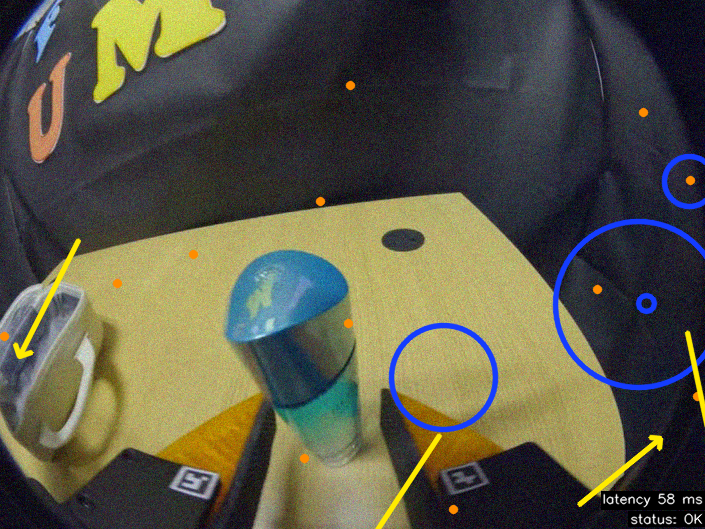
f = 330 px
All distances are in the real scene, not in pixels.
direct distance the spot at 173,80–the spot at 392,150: 41.4 centimeters
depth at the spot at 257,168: 48.6 centimeters
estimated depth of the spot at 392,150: 47.1 centimeters
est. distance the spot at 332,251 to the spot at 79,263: 64.4 centimeters
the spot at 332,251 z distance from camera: 40.2 centimeters
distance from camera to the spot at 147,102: 39.7 centimeters
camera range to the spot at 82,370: 20.7 centimeters
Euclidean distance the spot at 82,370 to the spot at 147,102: 51.1 centimeters
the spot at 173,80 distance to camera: 37.6 centimeters
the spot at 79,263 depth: 52.7 centimeters
